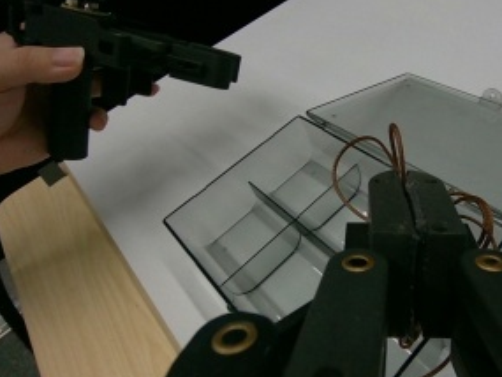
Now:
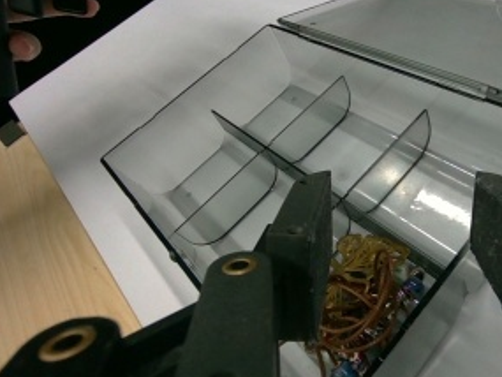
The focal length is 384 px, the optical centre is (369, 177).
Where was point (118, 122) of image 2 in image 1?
[159, 177]
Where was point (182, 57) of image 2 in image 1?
[215, 122]
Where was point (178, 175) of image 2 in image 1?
[216, 231]
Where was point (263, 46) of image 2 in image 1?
[293, 132]
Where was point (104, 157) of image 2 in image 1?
[166, 219]
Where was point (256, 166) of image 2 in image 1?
[286, 233]
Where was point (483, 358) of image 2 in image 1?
out of view
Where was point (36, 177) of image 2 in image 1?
[77, 217]
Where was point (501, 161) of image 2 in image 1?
hidden
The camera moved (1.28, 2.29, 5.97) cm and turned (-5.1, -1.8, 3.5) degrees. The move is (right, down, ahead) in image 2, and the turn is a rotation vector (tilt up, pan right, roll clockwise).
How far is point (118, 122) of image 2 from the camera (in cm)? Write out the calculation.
Match in image 1: (159, 177)
Lens distortion: small
Without the rotation = (159, 177) rotated by (5.1, 1.8, -3.5) degrees = (173, 155)
Parallax in x = 173 − 118 = 55 px
Pixels from centre = 173 − 369 = -196 px
Depth = (focal length × move right − pixels from centre × move ahead) / parallax = (384 × 1.28 − (-196) × 5.97) / 55 = (491.52 − (-1170.12)) / 55 = 1661.64 / 55 = 30.2 cm
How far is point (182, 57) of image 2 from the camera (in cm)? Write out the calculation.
Match in image 1: (215, 122)
Lens distortion: small
Without the rotation = (215, 122) rotated by (5.1, 1.8, -3.5) degrees = (222, 97)
Parallax in x = 222 − 182 = 40 px
Pixels from centre = 222 − 369 = -147 px
Depth = (focal length × move right − pixels from centre × move ahead) / parallax = (384 × 1.28 − (-147) × 5.97) / 40 = (491.52 − (-877.59)) / 40 = 1369.11 / 40 = 34.2 cm
